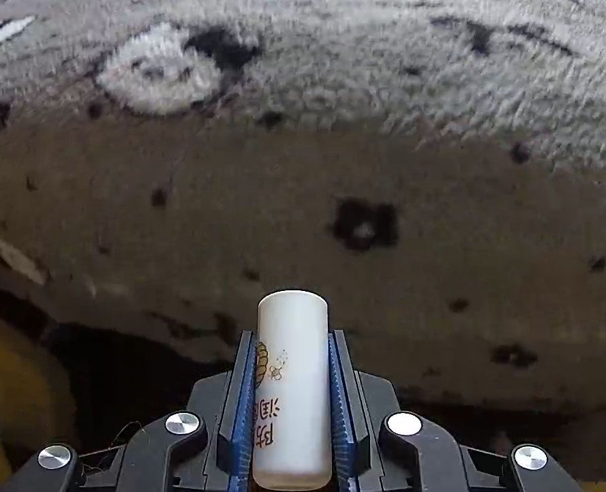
| estimated 3D distance, the spot at pixel (258, 63) to the white tube located at (292, 388) | 6.1 inches |
| viewer distance to the white tube located at (292, 388) | 3.9 inches |
| the spot at pixel (258, 63)-to-spot at pixel (29, 81) depth gap | 1.2 inches |
| depth reading for the spot at pixel (108, 473) | 2.5 inches |
| line length the spot at pixel (551, 45) to the spot at pixel (318, 190) | 6.5 inches |
| the spot at pixel (551, 45) distance from lens | 7.5 inches |
